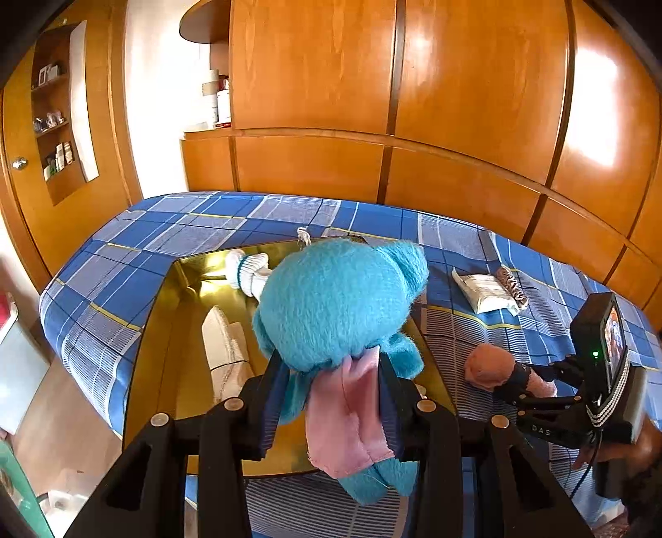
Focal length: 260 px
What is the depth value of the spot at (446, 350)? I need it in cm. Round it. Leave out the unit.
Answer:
26
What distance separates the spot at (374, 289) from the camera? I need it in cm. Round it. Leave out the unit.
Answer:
10
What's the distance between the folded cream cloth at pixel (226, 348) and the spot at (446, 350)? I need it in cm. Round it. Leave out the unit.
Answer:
24
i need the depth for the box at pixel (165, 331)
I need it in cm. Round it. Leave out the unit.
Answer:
26
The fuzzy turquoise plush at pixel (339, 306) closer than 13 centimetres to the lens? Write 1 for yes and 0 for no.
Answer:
1
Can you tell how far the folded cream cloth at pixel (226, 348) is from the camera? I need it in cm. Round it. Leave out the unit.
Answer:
23
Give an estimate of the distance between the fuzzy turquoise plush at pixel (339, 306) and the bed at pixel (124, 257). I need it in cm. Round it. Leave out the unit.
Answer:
50
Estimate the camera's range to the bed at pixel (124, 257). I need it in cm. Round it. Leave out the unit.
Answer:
38
